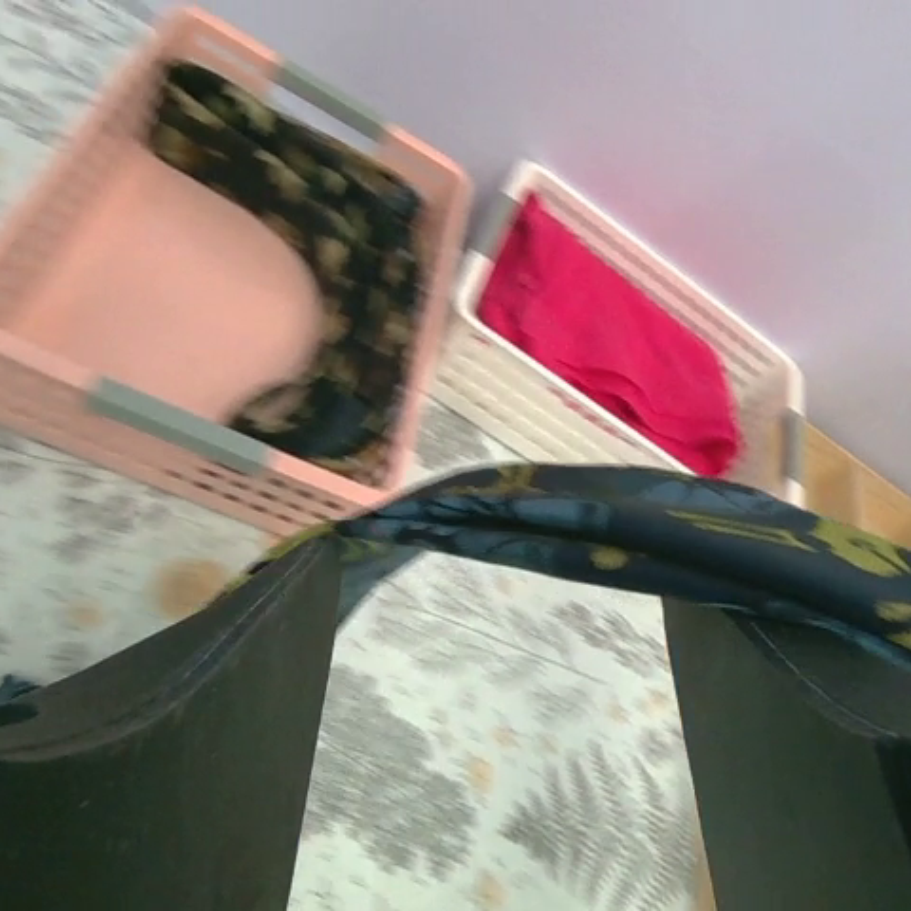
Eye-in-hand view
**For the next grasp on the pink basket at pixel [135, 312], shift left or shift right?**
left

